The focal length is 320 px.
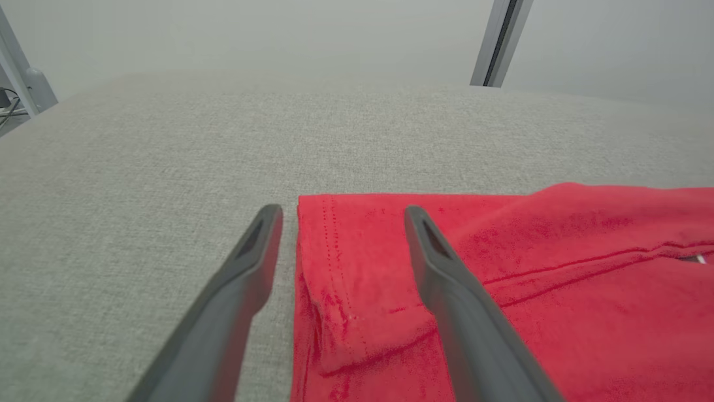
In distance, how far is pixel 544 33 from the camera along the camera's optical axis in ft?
2.00

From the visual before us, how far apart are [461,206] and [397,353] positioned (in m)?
0.09

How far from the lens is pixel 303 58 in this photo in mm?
654

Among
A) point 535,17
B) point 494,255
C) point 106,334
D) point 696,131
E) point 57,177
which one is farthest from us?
point 535,17

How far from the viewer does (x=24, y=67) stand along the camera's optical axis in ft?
2.28

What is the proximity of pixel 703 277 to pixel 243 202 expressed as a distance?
26.1 centimetres

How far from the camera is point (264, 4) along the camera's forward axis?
0.59m

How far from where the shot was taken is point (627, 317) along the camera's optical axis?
0.15 meters

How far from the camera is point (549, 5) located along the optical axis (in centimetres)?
57.8

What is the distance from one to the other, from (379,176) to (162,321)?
148 millimetres

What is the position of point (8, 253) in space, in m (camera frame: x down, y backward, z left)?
(0.029, -0.163, 0.190)

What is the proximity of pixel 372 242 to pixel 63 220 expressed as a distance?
183 millimetres

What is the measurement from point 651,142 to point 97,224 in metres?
0.43

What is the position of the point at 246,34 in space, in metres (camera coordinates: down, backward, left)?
(-0.336, -0.629, 0.223)

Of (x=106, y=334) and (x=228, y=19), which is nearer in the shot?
(x=106, y=334)

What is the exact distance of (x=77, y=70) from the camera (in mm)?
698

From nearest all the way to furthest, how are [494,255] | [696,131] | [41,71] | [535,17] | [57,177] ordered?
1. [494,255]
2. [57,177]
3. [696,131]
4. [535,17]
5. [41,71]

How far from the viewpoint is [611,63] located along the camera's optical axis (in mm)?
636

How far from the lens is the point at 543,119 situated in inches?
11.83

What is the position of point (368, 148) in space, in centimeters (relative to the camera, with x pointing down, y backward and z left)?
(-4.1, -24.8, -0.8)

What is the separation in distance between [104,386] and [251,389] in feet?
0.19

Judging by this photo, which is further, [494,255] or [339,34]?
[339,34]

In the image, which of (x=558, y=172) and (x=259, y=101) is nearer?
(x=558, y=172)
